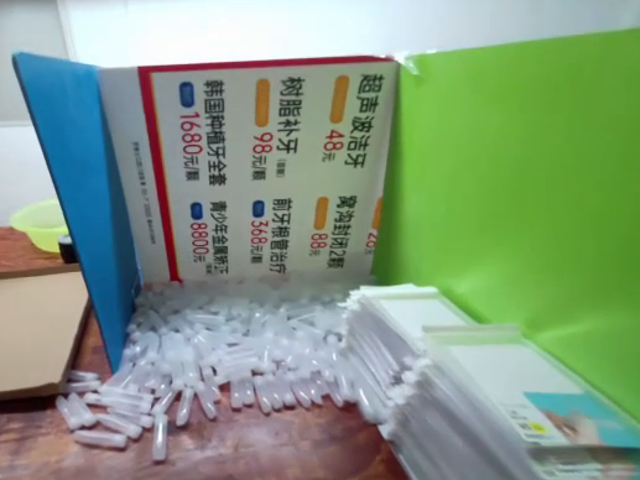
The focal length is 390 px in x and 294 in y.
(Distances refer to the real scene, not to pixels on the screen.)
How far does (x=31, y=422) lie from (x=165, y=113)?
673 mm

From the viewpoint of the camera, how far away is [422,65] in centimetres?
61.5

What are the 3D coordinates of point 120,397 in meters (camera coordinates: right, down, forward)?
(-0.295, 0.319, 0.530)

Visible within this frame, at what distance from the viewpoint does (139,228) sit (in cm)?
74.2

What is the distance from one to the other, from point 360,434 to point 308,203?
0.52 m

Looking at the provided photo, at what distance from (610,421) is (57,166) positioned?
1.955 feet

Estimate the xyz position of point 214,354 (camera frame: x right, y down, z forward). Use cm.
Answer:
(-17.8, 25.9, 64.0)

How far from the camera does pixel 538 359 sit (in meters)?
0.48

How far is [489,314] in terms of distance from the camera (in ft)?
1.92

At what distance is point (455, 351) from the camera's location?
467 millimetres

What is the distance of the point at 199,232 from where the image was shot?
784mm

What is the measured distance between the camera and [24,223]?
0.96 m

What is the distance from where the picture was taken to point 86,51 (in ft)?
4.48

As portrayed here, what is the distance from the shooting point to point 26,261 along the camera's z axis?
92.1 centimetres

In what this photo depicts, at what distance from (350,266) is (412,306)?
34.5 centimetres

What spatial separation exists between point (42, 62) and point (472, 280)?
0.63 meters

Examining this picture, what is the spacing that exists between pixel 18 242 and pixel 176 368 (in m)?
0.86

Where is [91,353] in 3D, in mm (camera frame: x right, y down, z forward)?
(-410, 279, 627)
